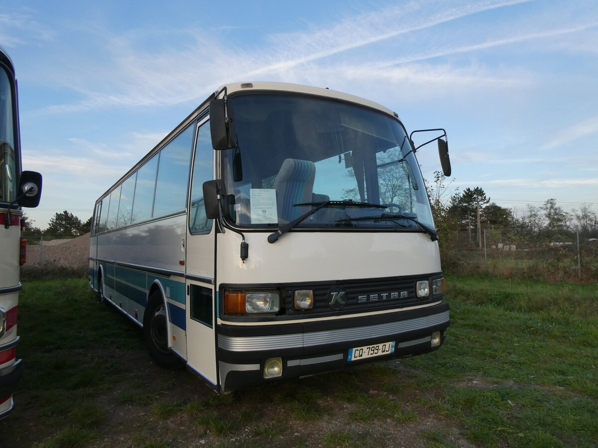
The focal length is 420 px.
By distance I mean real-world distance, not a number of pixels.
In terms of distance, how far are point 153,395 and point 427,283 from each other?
2.92 meters

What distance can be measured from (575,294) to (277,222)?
838 centimetres

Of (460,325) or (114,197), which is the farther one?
(114,197)

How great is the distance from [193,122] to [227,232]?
1.69 m

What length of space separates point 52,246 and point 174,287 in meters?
20.3

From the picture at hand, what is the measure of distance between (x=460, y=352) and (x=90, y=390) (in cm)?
446

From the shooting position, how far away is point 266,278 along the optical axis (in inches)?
125

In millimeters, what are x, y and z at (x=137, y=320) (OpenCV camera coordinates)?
(-2314, 1387, 6066)

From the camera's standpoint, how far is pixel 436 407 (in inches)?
150

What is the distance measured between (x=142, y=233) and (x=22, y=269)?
13.7 metres

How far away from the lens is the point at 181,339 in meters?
4.14

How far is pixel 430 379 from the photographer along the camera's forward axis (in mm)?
4562

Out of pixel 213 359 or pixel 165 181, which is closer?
pixel 213 359

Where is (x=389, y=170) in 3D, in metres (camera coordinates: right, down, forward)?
(0.94, -0.55, 4.37)

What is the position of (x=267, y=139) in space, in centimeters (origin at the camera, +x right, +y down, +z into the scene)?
(-26, -72, 357)

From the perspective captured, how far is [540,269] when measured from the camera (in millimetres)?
12398

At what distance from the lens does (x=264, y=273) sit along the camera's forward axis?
10.5 ft

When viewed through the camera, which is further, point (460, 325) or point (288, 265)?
point (460, 325)

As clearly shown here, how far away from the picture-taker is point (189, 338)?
3.90m

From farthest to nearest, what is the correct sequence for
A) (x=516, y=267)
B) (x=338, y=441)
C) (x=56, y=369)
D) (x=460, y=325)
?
(x=516, y=267)
(x=460, y=325)
(x=56, y=369)
(x=338, y=441)

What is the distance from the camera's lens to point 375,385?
4410 millimetres

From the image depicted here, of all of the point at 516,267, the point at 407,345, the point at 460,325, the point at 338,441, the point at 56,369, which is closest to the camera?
the point at 338,441

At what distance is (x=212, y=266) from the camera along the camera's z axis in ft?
11.3
